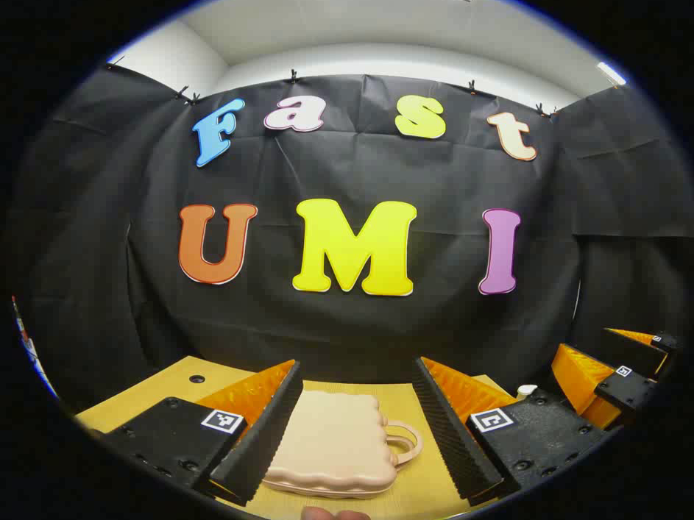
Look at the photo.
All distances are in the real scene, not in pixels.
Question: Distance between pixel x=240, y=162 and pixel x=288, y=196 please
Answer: ~24.5 centimetres

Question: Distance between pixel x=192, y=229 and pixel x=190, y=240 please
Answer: ~4.2 centimetres

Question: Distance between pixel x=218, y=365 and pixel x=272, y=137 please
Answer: ~87.5 centimetres

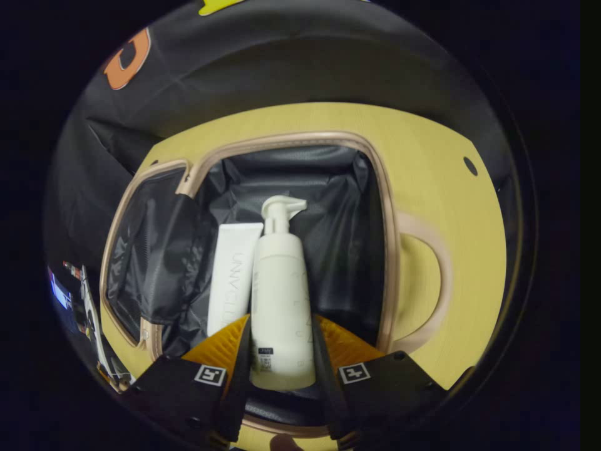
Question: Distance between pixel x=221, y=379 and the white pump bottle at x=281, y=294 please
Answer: ~7.6 centimetres

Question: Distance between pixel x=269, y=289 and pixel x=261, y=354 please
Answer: ~5.0 centimetres

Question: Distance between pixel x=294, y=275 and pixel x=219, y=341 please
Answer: ~7.2 centimetres

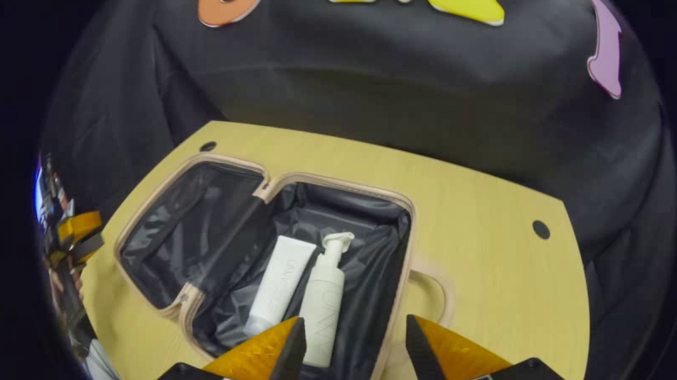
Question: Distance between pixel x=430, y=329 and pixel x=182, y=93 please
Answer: ~81.6 centimetres

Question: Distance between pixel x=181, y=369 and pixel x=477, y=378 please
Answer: ~10.8 centimetres

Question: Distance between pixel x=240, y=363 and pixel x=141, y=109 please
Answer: ~85.1 centimetres

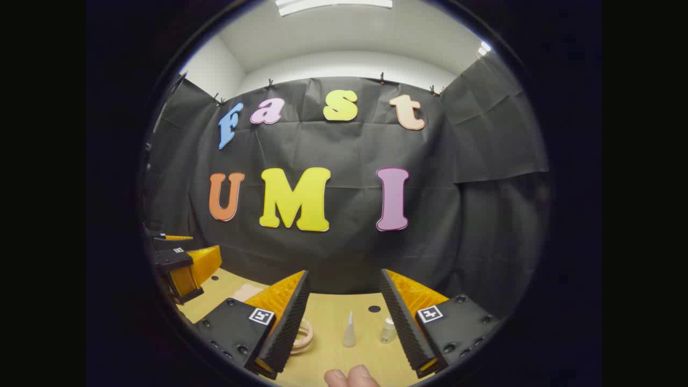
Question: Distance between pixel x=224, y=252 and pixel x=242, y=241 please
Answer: ~18.6 centimetres

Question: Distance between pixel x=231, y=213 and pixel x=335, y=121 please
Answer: ~82.1 centimetres

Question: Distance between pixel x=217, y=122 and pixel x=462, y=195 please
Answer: ~169.7 centimetres

